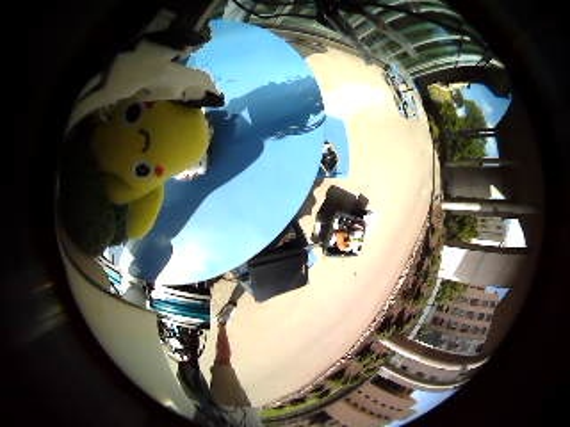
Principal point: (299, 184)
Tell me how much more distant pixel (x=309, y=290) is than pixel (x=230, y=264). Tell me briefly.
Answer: About 1119 millimetres further away.
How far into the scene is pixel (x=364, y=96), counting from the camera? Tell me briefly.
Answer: Approximately 1894 millimetres.
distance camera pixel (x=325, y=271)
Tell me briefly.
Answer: Roughly 1548 millimetres from the viewpoint.
